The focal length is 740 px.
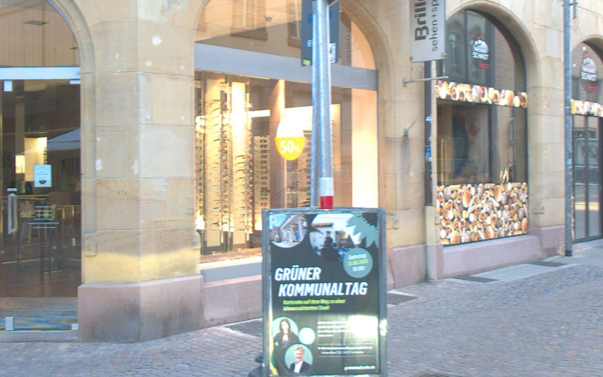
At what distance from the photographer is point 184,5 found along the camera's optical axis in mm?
6687

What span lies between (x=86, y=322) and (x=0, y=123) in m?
19.2

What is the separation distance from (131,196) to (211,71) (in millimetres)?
1590

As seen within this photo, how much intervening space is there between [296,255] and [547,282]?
6.60 meters

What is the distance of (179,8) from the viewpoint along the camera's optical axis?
665 cm

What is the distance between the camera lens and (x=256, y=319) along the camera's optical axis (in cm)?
742

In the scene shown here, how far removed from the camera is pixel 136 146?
640 cm

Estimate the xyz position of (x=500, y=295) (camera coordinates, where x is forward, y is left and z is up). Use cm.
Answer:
(883, -231, -118)

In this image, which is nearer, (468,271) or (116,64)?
(116,64)

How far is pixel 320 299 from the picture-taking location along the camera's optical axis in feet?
13.4

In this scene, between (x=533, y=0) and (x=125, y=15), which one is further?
(x=533, y=0)

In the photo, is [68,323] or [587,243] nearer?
[68,323]

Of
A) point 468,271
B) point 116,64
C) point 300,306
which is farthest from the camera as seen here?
point 468,271

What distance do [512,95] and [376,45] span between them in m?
3.70

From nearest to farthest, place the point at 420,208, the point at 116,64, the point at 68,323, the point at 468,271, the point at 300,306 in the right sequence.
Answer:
1. the point at 300,306
2. the point at 116,64
3. the point at 68,323
4. the point at 420,208
5. the point at 468,271

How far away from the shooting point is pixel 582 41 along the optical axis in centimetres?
1351

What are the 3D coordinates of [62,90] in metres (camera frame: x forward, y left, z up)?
(18.74, 6.13, 2.39)

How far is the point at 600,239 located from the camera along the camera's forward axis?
1457 centimetres

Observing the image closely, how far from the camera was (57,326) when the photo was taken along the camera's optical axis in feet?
22.5

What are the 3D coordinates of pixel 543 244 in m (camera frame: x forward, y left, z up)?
(12.30, -3.91, -0.85)

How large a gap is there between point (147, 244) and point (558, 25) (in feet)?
29.4

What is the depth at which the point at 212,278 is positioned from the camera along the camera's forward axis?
7.25 meters

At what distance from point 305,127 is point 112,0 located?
330 cm
